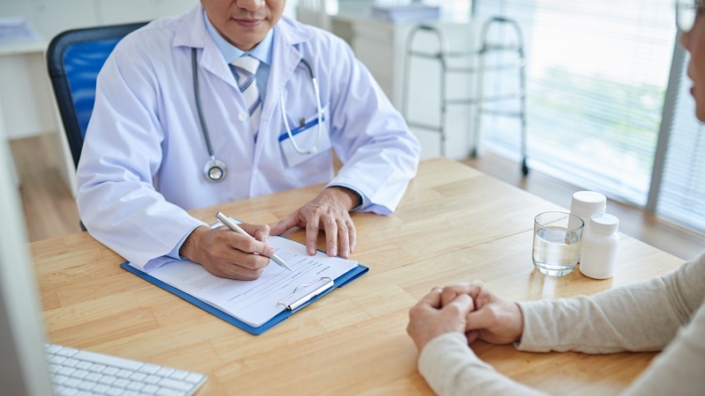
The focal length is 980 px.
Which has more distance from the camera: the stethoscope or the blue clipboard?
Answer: The more distant is the stethoscope.
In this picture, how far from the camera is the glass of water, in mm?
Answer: 1165 mm or so.
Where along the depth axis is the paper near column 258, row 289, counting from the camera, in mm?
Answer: Roughly 1143 mm from the viewpoint.
